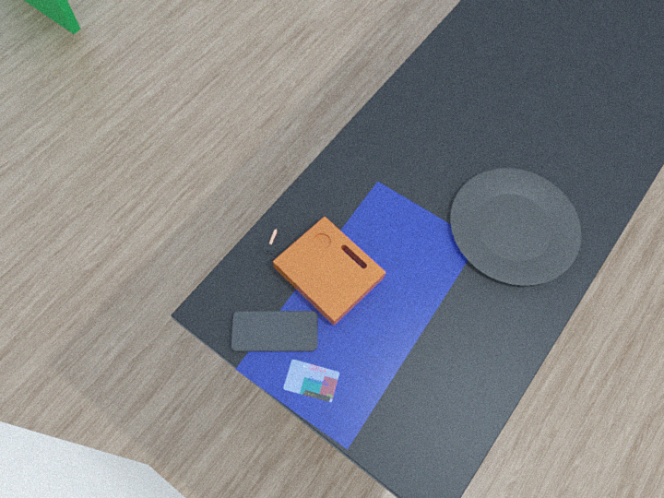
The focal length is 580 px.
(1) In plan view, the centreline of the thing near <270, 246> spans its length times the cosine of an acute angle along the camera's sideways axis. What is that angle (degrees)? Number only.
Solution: 74
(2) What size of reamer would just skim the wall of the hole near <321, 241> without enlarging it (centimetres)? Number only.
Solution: 3.4
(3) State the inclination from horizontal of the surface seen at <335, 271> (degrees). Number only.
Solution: 0
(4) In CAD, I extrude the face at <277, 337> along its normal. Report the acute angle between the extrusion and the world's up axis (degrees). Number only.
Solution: 0
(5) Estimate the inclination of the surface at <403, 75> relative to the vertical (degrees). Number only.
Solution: 90
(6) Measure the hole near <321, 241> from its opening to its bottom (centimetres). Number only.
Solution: 0.5
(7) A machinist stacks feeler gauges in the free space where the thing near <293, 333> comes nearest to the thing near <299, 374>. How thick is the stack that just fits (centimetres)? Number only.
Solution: 1.4
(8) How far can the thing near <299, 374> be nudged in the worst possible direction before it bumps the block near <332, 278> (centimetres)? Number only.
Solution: 7.8
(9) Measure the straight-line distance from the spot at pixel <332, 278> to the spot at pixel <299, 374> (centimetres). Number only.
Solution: 17.9
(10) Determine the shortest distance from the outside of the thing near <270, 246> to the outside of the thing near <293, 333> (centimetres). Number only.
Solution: 11.3
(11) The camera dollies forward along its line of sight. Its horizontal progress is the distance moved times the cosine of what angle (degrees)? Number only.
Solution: 66
